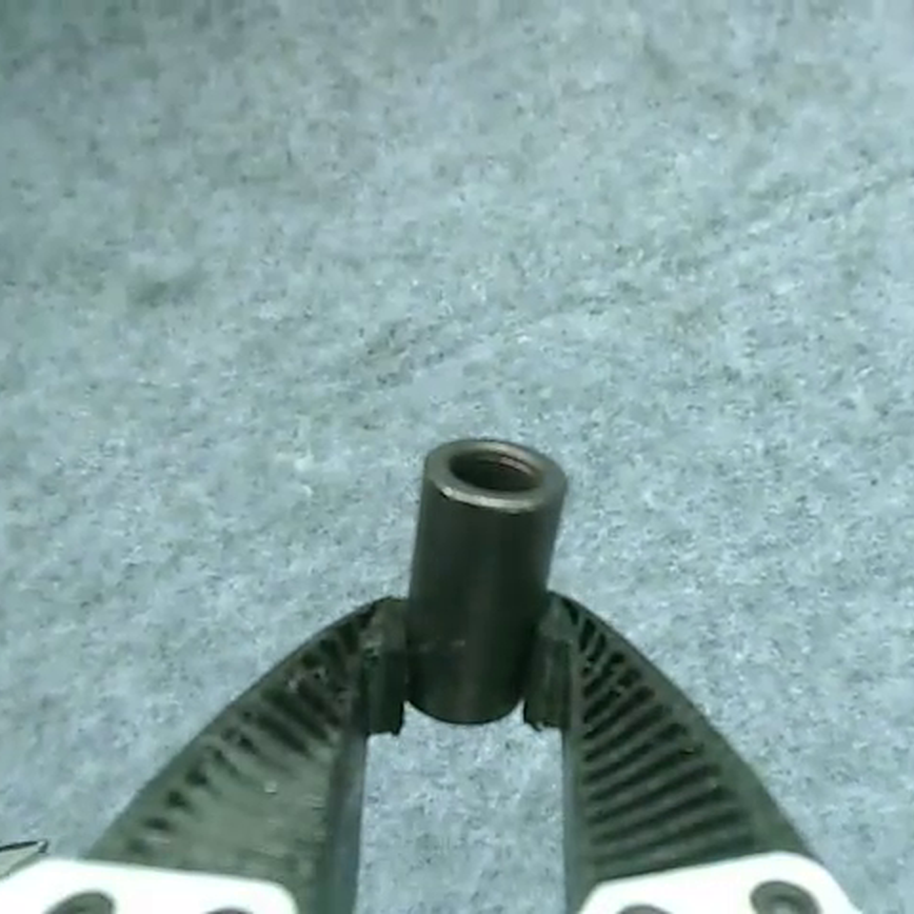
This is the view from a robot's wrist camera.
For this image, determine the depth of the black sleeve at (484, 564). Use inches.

4.2 in

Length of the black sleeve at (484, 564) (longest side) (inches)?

1.6 in

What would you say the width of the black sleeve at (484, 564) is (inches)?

0.7 in

